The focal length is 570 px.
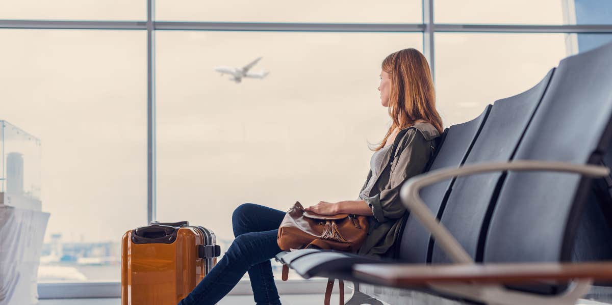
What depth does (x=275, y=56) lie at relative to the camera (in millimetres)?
3951

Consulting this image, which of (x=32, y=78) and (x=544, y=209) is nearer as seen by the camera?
(x=544, y=209)

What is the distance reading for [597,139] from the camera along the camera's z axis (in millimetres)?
1008

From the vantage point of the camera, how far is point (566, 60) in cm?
139

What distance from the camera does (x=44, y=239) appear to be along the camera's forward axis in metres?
3.72

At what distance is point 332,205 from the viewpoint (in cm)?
201

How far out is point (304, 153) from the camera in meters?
3.90

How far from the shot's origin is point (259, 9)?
3910mm

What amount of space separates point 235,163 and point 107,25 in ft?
4.11

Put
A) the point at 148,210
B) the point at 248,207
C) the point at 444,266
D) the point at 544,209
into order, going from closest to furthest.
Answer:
1. the point at 444,266
2. the point at 544,209
3. the point at 248,207
4. the point at 148,210

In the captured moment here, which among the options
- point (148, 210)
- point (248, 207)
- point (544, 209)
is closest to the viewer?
point (544, 209)

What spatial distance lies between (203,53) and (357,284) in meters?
2.27

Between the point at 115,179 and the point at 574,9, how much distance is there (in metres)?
3.39

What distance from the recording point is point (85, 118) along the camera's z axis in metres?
3.83

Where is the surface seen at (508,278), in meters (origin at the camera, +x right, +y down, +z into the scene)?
(0.23, 0.14, 0.65)

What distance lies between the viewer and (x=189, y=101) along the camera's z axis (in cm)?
388

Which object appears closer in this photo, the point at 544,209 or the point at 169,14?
the point at 544,209

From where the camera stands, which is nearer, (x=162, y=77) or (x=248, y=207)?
(x=248, y=207)

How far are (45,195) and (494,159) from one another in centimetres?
317

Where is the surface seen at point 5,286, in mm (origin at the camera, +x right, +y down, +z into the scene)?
(-1656, 739, 3135)

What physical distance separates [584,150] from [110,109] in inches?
132

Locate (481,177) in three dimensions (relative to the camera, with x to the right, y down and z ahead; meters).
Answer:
(0.47, 0.07, 1.51)

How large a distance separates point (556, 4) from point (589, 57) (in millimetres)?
3098
